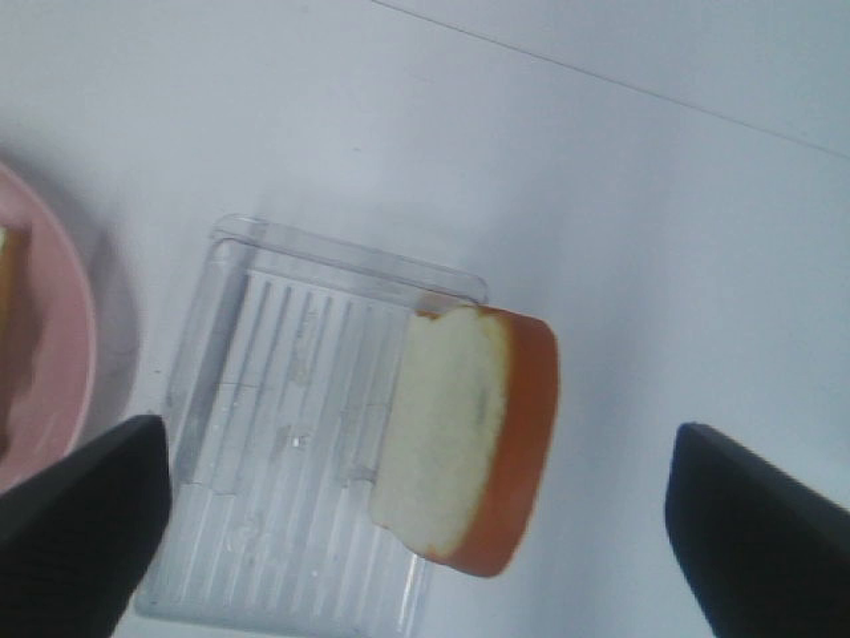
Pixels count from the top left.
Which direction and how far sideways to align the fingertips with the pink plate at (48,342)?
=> 17.2 centimeters left, roughly.
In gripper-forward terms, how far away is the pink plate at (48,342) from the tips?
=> It's 18.7 centimeters.
